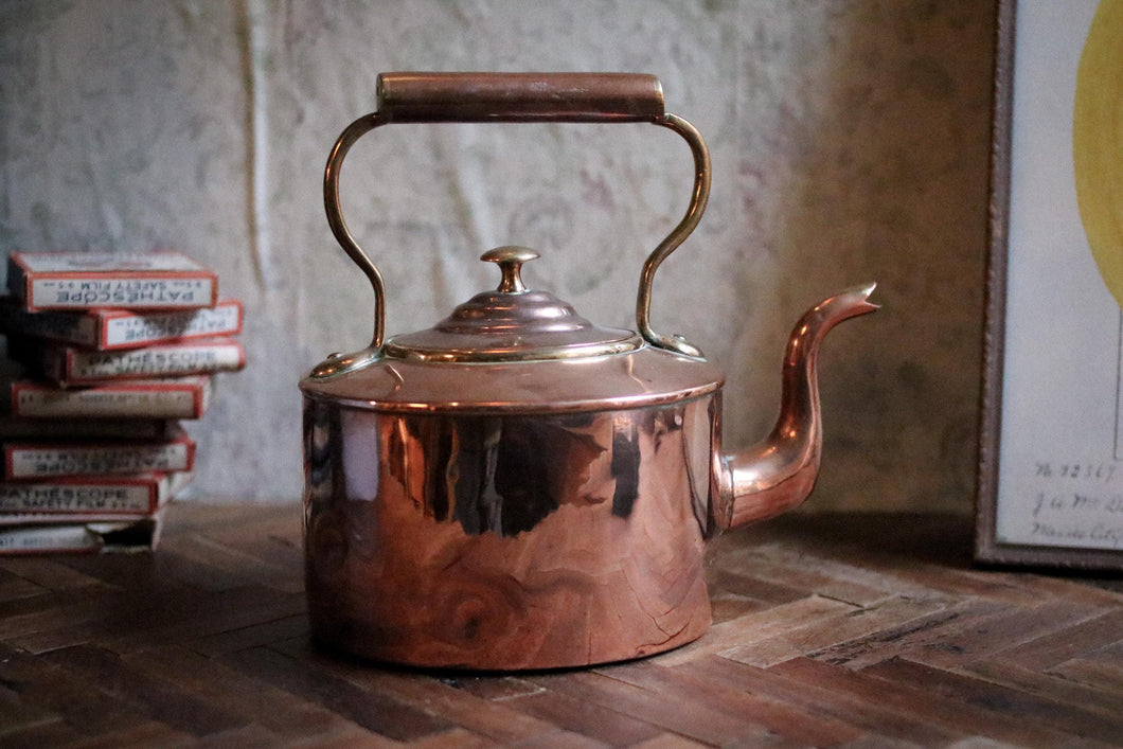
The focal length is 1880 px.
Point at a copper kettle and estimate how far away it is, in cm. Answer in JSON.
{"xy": [534, 442], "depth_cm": 88.3}
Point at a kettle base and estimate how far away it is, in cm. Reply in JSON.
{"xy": [506, 535], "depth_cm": 88.5}
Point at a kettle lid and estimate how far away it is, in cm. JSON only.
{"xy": [511, 323], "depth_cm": 94.1}
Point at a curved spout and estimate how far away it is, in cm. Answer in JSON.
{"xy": [792, 429], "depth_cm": 100.9}
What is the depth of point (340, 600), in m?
0.926
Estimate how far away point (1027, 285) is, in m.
1.090
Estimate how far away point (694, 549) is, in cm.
94.3
